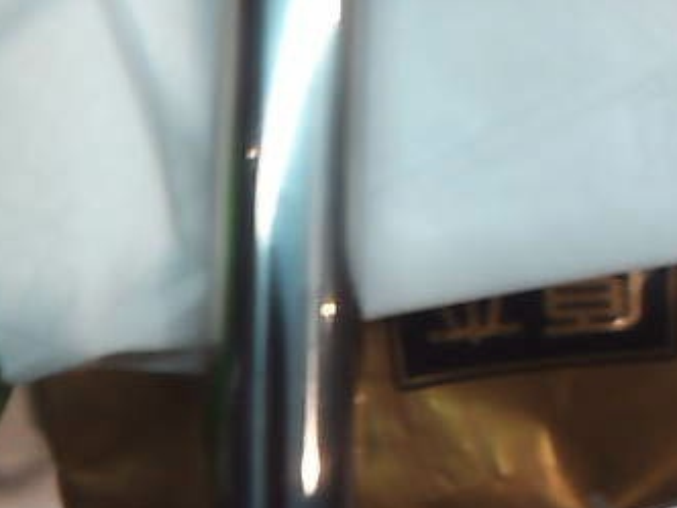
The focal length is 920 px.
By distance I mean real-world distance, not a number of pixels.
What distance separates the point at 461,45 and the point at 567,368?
5.5 cm

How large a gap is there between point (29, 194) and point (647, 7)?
0.086m

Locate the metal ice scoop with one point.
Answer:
(286, 317)

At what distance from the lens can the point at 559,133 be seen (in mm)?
123

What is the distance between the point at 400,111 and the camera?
0.401 feet

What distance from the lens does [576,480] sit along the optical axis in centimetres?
15.3

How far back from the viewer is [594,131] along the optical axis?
4.86 inches

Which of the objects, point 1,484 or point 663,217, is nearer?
point 663,217

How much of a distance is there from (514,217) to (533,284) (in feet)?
0.034

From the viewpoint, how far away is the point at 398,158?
12.2 cm

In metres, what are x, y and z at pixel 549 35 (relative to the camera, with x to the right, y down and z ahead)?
(0.029, -0.030, 0.124)

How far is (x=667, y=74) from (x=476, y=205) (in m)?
0.033

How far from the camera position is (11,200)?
11.7cm

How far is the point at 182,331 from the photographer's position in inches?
4.86

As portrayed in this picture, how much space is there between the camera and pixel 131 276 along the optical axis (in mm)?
122

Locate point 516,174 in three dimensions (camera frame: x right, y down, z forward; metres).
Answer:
(0.024, -0.011, 0.123)

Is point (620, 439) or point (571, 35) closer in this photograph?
point (571, 35)
